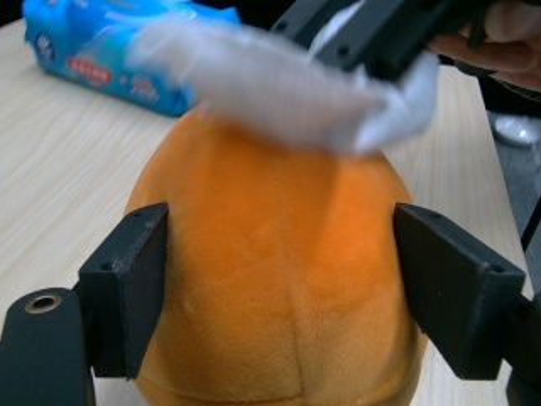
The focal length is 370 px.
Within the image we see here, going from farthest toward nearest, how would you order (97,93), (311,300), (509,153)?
(509,153) → (97,93) → (311,300)

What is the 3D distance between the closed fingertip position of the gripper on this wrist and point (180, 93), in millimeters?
224

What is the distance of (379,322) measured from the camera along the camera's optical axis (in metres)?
0.078

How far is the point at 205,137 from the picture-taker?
87 millimetres

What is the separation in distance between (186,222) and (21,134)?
289 mm

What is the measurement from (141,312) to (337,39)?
72mm

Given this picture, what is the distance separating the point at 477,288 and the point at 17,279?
22.2 cm

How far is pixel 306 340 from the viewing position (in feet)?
0.237

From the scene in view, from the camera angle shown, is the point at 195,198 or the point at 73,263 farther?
the point at 73,263

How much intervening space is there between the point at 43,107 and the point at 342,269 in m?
0.350

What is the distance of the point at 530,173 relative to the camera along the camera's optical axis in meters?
1.323

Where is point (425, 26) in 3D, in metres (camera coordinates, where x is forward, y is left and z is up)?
(0.087, -0.036, 0.041)

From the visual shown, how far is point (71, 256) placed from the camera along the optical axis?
8.22 inches

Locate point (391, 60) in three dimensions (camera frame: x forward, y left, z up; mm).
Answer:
(85, -27, 33)

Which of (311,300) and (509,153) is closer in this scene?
(311,300)

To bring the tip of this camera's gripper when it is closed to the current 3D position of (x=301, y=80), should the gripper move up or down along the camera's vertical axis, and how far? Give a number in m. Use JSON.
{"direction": "up", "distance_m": 0.032}

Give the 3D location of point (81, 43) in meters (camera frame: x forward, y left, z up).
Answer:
(0.314, 0.168, 0.143)

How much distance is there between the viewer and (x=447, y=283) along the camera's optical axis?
7.3 centimetres

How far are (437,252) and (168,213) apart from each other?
0.061 meters

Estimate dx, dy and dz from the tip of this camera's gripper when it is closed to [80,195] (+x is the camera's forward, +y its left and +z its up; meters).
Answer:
(0.132, 0.135, 0.012)

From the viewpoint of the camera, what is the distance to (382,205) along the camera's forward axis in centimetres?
9.3

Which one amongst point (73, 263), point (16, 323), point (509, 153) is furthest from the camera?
point (509, 153)

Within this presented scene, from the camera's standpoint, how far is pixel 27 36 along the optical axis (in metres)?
0.344

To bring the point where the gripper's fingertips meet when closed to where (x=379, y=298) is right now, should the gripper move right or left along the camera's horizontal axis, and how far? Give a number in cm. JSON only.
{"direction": "right", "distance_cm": 2.0}

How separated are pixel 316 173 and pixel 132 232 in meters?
0.042

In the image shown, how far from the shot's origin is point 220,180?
84 millimetres
